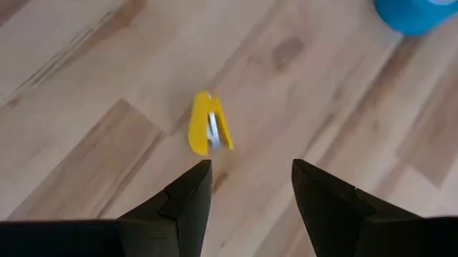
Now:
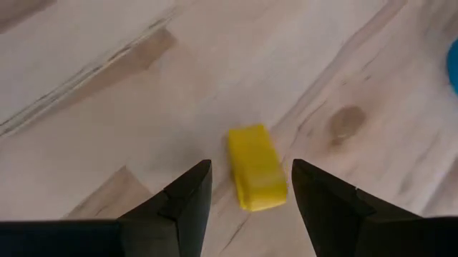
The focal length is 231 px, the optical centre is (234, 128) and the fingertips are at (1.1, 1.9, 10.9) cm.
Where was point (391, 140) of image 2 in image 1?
[326, 61]
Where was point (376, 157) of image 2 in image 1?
[314, 74]
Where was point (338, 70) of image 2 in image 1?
[279, 11]
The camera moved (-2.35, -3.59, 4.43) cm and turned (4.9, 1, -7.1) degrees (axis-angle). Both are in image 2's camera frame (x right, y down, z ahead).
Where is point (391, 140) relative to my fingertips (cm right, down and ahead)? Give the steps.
Same point in image 1: (326, 61)
Lens distortion: small
Without the rotation = (326, 61) rotated by (-4.9, -1, 7.1) degrees = (326, 94)
Parallax in x = 326 − 391 = -65 px
Pixels from centre = 326 − 234 = 92 px
Depth = (focal length × move right − pixels from centre × move ahead) ÷ parallax = (231 × (-2.35) − 92 × 4.43) ÷ (-65) = (-542.85 − 407.56) ÷ (-65) = -950.41 ÷ (-65) = 14.6 cm
Right of the camera = (x − centre x) × depth ÷ focal length = (391 − 234) × 14.6 ÷ 231 = 9.9 cm
Down from the camera = (y − centre y) × depth ÷ focal length = (140 − 128) × 14.6 ÷ 231 = 0.8 cm
Offset = (right, down, depth) − fingertips = (9.9, 0.8, 14.6) − (1.1, 1.9, 10.9) = (8.8, -1.1, 3.7) cm
Would closing now pinch that exact spot? no
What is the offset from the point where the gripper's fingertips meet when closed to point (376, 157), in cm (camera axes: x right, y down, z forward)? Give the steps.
Same point in image 1: (314, 74)
Lens distortion: small
Without the rotation = (314, 74) rotated by (-4.9, -1, 7.1) degrees = (313, 104)
Parallax in x = 313 − 376 = -63 px
Pixels from centre = 313 − 234 = 79 px
Depth = (focal length × move right − pixels from centre × move ahead) ÷ parallax = (231 × (-2.35) − 79 × 4.43) ÷ (-63) = (-542.85 − 349.97) ÷ (-63) = -892.82 ÷ (-63) = 14.2 cm
Right of the camera = (x − centre x) × depth ÷ focal length = (376 − 234) × 14.2 ÷ 231 = 8.7 cm
Down from the camera = (y − centre y) × depth ÷ focal length = (157 − 128) × 14.2 ÷ 231 = 1.8 cm
Offset = (right, down, depth) − fingertips = (8.7, 1.8, 14.2) − (1.1, 1.9, 10.9) = (7.6, -0.1, 3.3) cm
Would closing now pinch that exact spot? no
